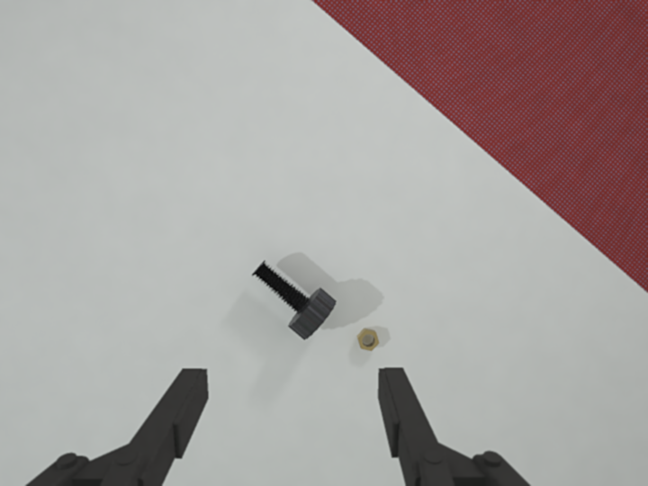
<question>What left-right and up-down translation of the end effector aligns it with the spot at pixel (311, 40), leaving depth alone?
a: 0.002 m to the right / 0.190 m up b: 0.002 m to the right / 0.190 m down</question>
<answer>a</answer>
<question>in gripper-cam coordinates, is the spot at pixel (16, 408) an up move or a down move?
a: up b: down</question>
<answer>b</answer>
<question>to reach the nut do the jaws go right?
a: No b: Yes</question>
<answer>b</answer>
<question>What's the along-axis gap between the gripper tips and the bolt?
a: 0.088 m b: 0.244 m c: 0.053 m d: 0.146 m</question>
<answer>b</answer>
